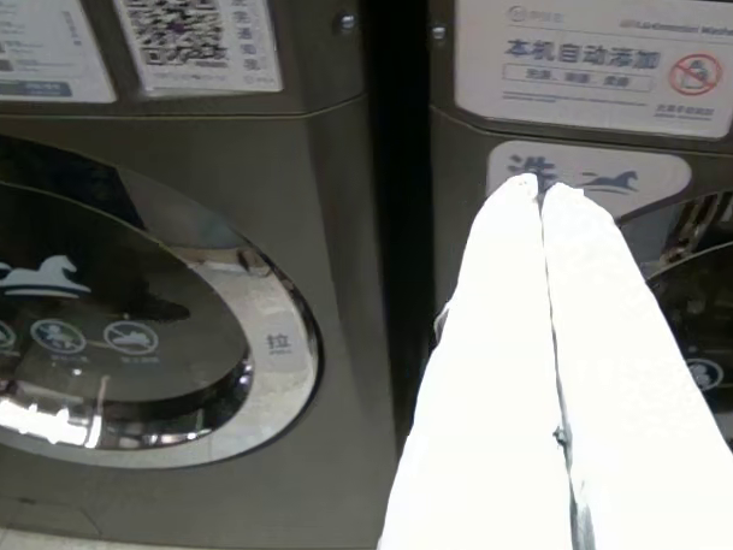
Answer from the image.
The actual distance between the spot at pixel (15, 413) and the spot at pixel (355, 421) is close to 0.394 m.
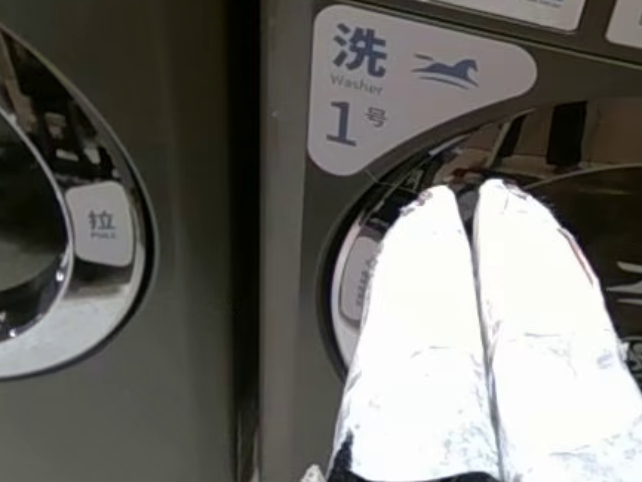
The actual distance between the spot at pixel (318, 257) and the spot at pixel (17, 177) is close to 0.265 m.
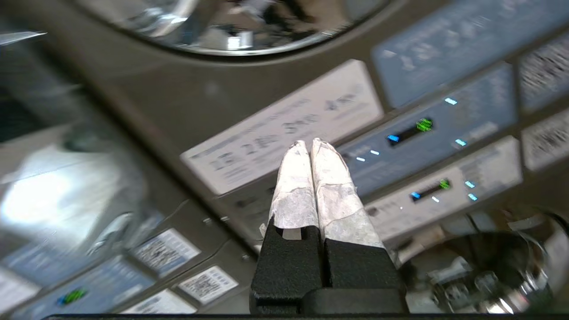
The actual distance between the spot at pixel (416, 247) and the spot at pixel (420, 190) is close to 0.164 m.
